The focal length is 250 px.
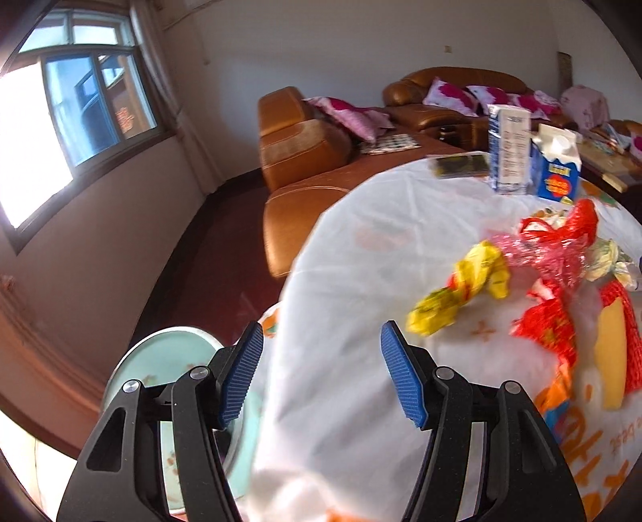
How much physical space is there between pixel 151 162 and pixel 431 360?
207.3 centimetres

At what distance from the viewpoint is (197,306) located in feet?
4.17

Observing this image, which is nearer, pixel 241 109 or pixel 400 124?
pixel 400 124

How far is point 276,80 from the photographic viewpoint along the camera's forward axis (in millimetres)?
1927

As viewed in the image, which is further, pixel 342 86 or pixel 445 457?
pixel 342 86

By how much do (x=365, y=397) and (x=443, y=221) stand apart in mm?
220

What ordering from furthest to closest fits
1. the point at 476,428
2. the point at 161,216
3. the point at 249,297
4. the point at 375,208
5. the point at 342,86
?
1. the point at 342,86
2. the point at 161,216
3. the point at 249,297
4. the point at 375,208
5. the point at 476,428

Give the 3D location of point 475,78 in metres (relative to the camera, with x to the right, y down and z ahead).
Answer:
(1.640, -1.977, 1.685)

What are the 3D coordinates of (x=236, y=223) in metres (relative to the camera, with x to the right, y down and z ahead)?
(-0.687, -0.324, 1.906)

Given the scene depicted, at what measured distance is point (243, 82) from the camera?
6.165 feet

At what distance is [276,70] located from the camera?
186.2 centimetres

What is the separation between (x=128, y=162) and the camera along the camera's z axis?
3.874ft

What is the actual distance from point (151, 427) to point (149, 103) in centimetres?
251.7

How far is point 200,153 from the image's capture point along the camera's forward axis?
2.03 meters

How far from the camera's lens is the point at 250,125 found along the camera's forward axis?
7.111 ft

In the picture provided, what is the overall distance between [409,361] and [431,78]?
2.71m

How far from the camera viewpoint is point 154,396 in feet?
0.21
